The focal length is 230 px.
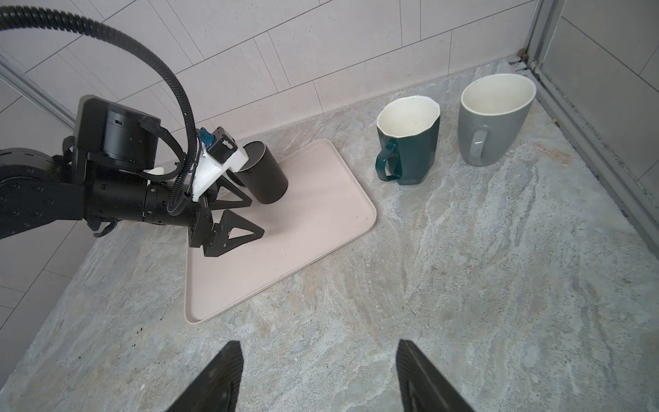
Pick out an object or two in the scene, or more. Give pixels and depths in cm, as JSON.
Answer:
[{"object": "smooth matte black mug", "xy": [265, 174], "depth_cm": 45.2}]

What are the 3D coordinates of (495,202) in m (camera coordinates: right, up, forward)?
(0.261, 0.028, 0.337)

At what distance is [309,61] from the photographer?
0.547m

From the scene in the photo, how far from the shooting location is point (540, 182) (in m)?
0.329

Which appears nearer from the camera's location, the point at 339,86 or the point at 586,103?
the point at 586,103

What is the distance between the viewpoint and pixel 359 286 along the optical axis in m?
0.344

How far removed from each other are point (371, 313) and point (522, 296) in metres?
0.178

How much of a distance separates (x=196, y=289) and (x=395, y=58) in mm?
635

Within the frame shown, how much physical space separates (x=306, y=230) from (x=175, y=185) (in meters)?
0.217

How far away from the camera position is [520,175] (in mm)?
344

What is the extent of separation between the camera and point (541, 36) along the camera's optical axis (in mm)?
452

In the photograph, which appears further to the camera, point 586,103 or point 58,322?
point 58,322

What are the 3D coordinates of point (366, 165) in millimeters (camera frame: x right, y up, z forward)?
(99, 106, 462)

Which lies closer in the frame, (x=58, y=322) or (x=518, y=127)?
(x=518, y=127)

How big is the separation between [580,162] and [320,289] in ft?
1.339

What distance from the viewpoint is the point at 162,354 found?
15.92 inches

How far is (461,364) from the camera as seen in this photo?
0.850ft

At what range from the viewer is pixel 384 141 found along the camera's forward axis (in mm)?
337
